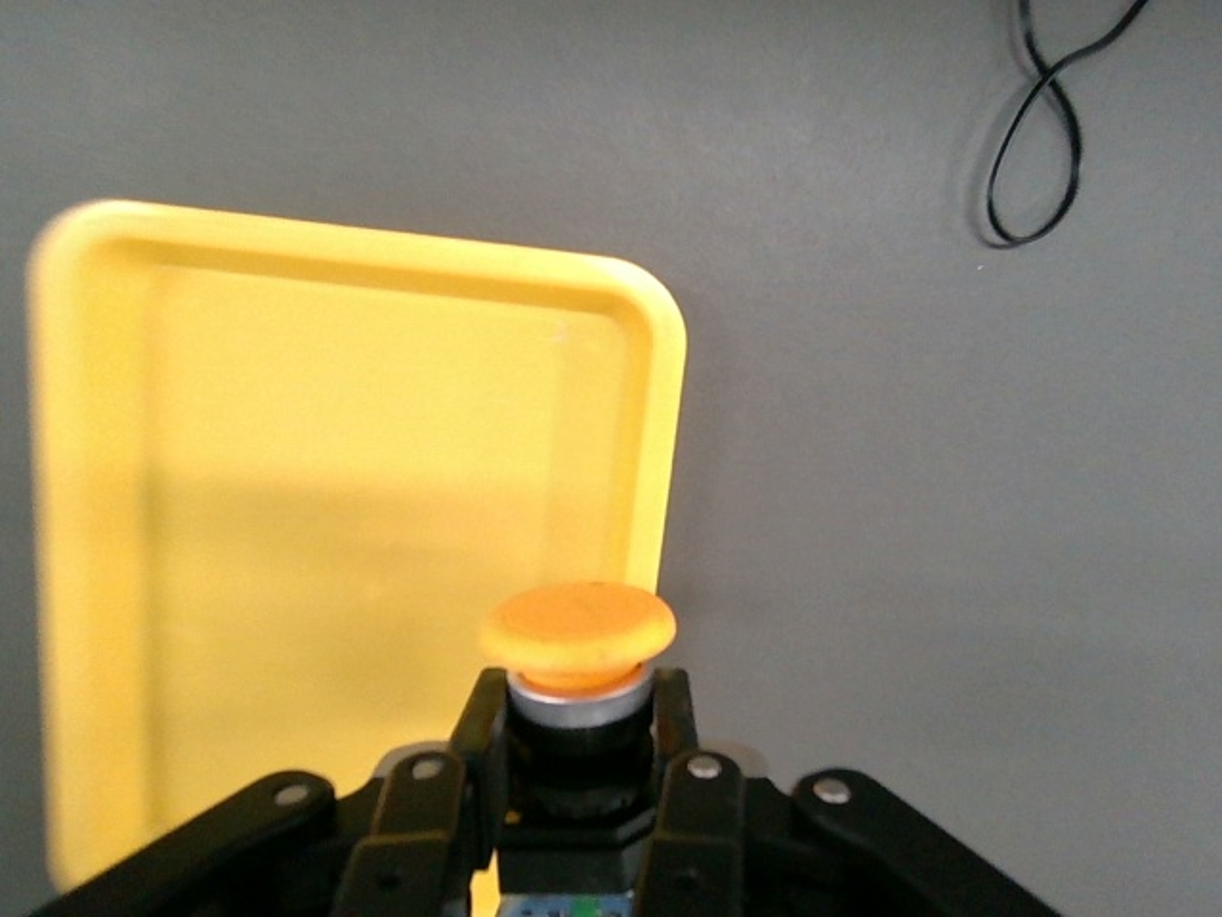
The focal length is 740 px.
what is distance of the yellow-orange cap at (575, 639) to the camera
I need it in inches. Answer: 5.2 in from the camera.
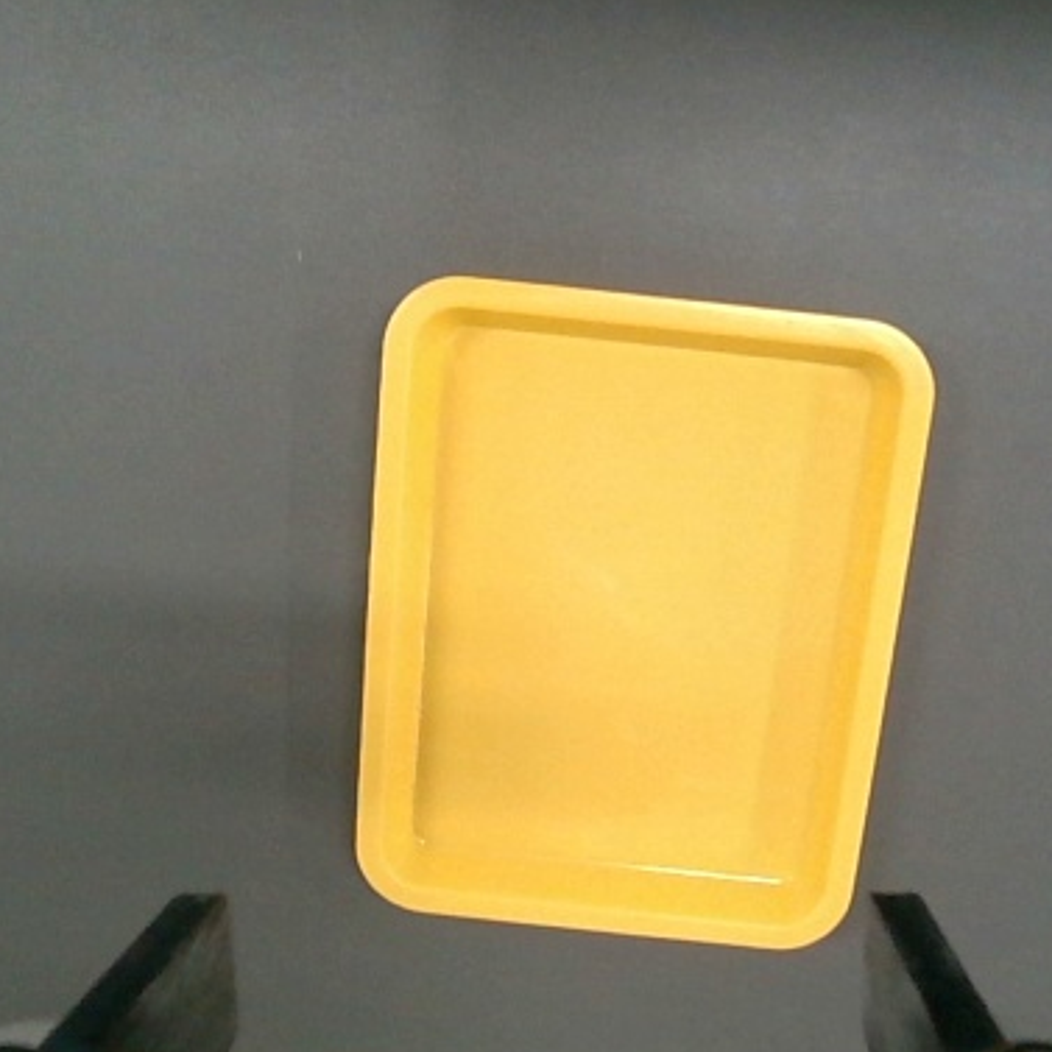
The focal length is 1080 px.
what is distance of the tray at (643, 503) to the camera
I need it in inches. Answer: 21.9 in from the camera.
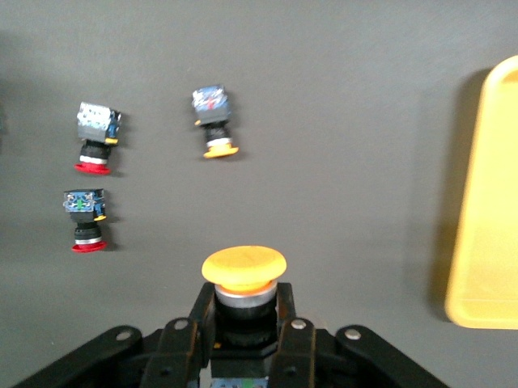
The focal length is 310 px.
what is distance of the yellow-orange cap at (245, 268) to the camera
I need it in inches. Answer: 5.2 in from the camera.
